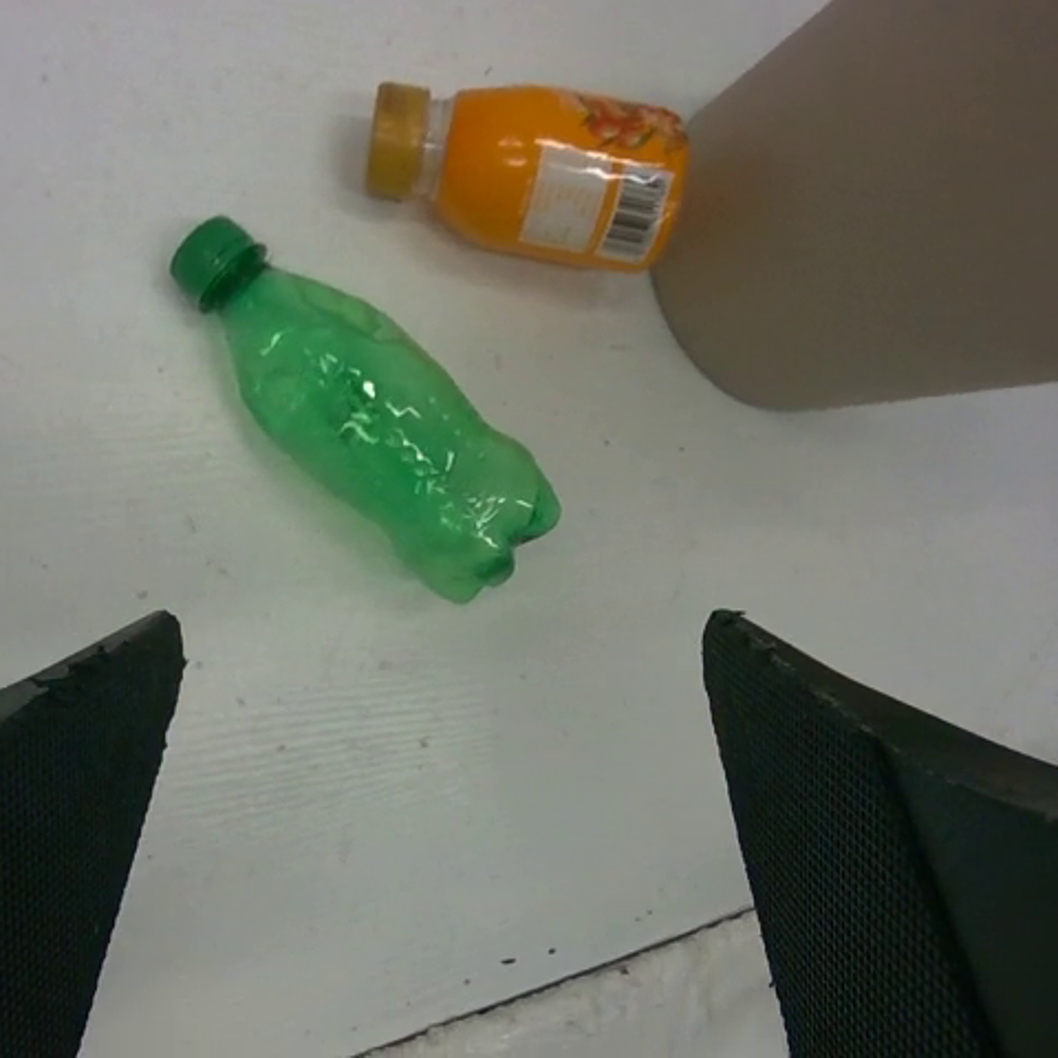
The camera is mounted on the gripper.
Query: To move the green bottle near (x=366, y=422) off the picture by the shortest route, should it be slid left or right?
Result: left
Query: Scanning the photo from top to bottom, which of the orange bottle near (x=532, y=175) or the green bottle near (x=366, y=422) would you reach last?
Result: the green bottle
Query: Scanning the picture left to right like English text, which would you reach first, the green bottle near (x=366, y=422) or the orange bottle near (x=532, y=175)?
Result: the green bottle
